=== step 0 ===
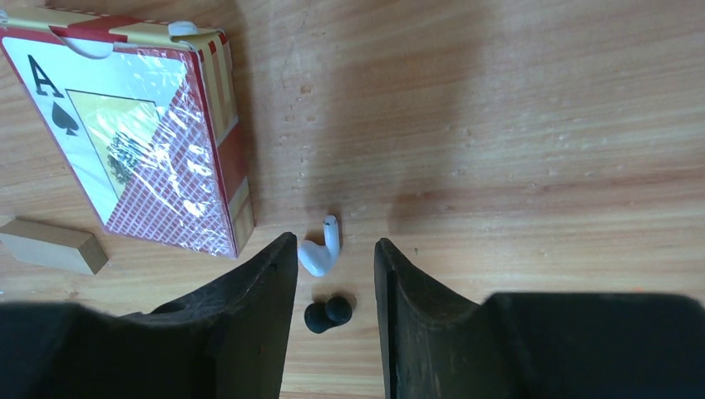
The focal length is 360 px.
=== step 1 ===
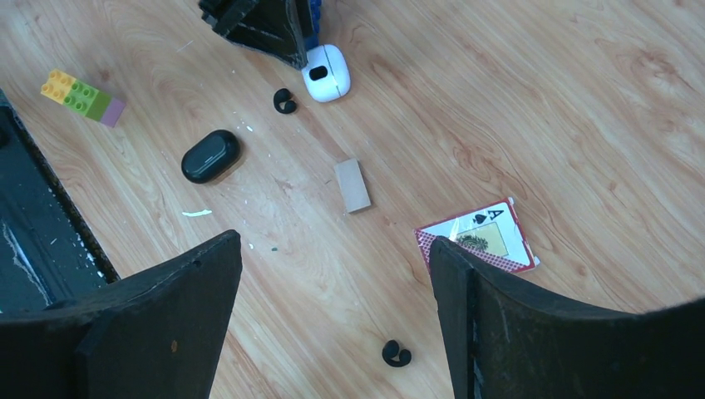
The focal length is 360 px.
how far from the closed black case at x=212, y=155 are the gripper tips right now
approximately 25.8 centimeters
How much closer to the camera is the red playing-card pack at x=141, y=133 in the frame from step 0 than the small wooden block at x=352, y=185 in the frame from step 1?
22.9 centimeters
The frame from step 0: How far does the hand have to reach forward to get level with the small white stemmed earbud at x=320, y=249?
approximately 0.6 centimeters
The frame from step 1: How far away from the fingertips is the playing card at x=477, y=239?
approximately 21.0 centimeters
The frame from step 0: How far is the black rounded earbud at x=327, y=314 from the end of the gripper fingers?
approximately 6.3 centimeters
